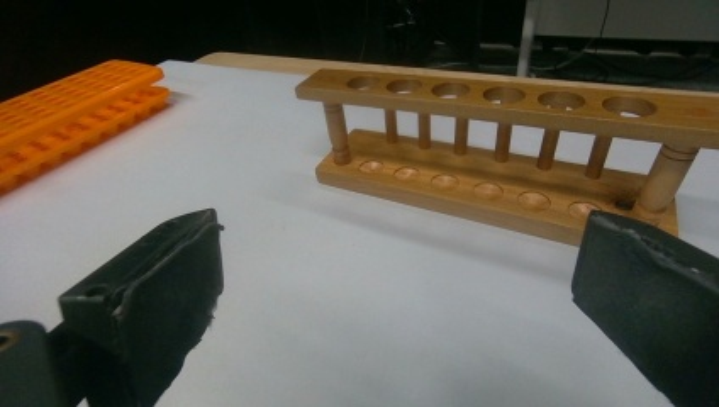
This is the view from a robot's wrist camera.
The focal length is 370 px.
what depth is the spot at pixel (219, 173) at Roughly 343 mm.
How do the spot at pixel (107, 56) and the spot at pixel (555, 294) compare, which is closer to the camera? The spot at pixel (555, 294).
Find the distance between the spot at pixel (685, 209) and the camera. Roughly 233 mm.
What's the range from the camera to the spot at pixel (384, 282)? Roughly 225 mm.
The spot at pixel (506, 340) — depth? Roughly 187 mm.
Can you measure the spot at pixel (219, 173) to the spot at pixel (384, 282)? Roughly 201 mm.
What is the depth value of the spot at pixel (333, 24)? Roughly 1510 mm.
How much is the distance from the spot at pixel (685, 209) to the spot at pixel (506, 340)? Roughly 156 mm.
